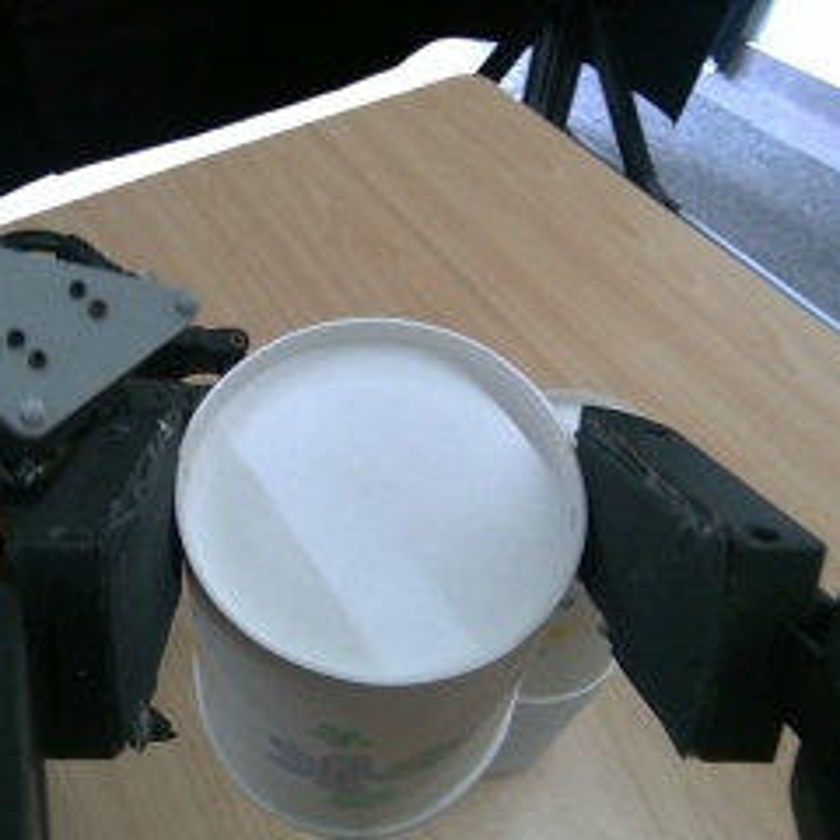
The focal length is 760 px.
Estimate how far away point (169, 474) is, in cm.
9.2
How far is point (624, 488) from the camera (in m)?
0.087
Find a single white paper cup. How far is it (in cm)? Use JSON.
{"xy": [376, 526], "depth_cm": 9.1}
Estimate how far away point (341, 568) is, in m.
0.088
